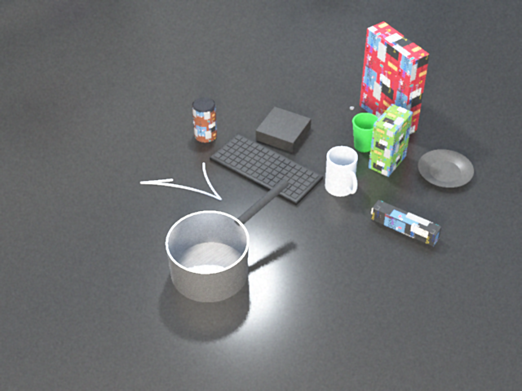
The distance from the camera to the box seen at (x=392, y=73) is 2.40 metres.
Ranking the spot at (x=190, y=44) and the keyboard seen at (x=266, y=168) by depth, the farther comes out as the spot at (x=190, y=44).
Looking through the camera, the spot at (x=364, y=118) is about 2.45 metres away.
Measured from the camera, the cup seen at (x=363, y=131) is 2.39 metres away.
